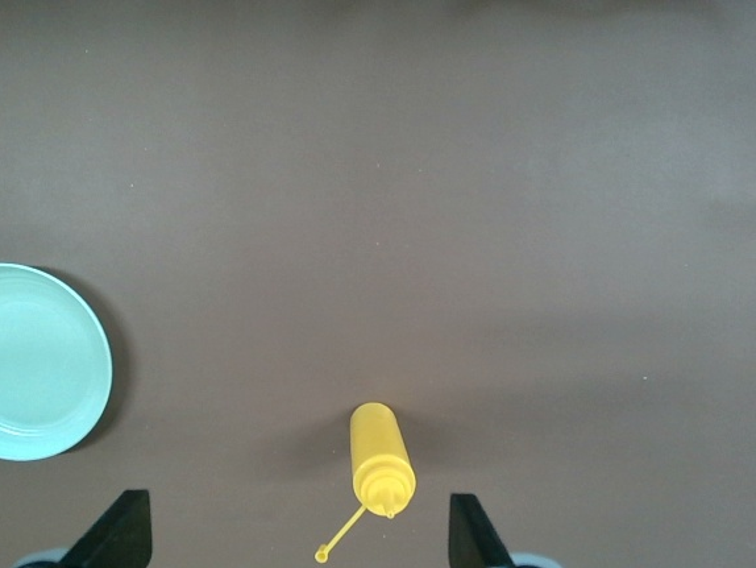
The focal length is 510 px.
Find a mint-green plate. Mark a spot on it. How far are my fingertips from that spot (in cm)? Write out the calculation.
Where the fingertips would meet: at (304, 504), depth: about 16.4 cm
Mint-green plate: at (11, 349), depth: about 51.0 cm
Ahead = object depth - fingertip depth = 51.0 - 16.4 = 34.6 cm
Right of the fingertips: about -31.9 cm
Down from the fingertips: about -2.8 cm
Distance = sqrt(ahead^2 + right^2 + down^2) = sqrt(34.6^2 + (-31.9)^2 + (-2.8)^2) = 47.1 cm
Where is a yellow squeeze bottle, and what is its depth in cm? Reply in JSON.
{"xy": [382, 473], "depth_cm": 38.2}
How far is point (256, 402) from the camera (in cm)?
52.3
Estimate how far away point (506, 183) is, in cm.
48.5
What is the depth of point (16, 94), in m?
0.477
